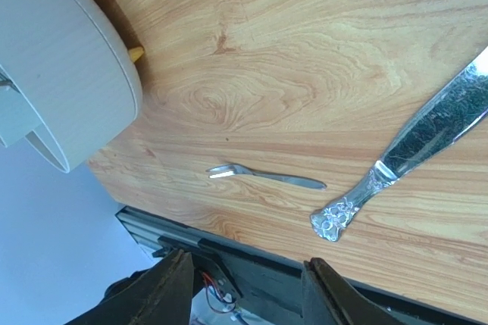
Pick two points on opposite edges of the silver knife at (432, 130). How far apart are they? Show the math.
True size ≈ 2.0 cm
Opposite edges: (416, 112), (447, 146)
Apparent size = √((447 − 416)² + (146 − 112)²) = 46 px
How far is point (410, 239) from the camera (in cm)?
29.0
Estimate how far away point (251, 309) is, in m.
0.653
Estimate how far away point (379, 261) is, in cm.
33.4
